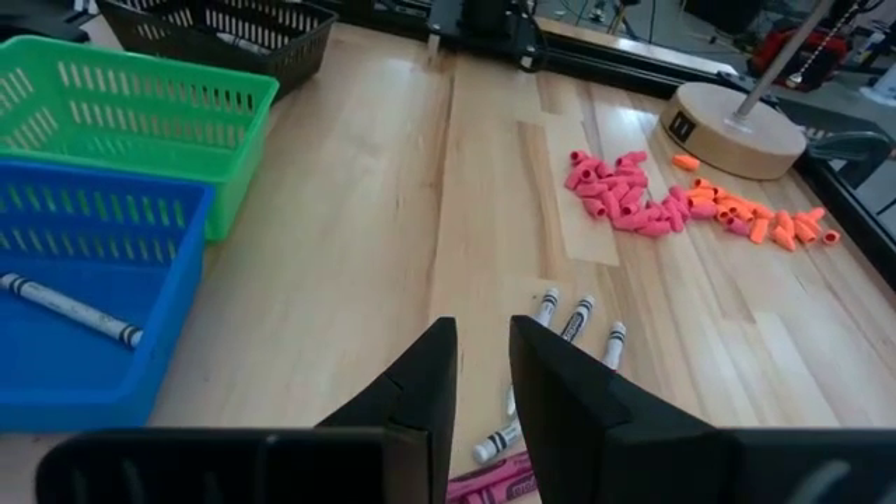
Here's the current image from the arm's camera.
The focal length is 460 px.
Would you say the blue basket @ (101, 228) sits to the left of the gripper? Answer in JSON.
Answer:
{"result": true}
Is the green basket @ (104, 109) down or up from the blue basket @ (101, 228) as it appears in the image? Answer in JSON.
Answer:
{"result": "up"}
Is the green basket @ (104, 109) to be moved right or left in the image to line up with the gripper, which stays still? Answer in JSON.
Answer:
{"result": "right"}
